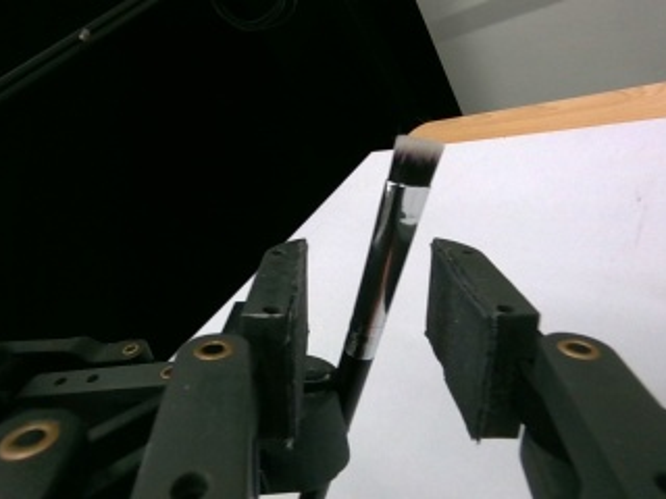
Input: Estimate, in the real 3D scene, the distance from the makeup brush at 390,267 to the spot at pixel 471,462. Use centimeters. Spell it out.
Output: eighteen centimetres
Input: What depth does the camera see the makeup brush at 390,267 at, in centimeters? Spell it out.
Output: nine centimetres
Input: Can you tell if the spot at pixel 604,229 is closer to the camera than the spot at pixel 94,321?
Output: yes
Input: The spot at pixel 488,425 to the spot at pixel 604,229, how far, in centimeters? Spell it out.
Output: twenty-seven centimetres
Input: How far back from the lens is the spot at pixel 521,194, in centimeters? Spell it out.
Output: thirty-seven centimetres
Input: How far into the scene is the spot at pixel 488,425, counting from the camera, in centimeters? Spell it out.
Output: eight centimetres
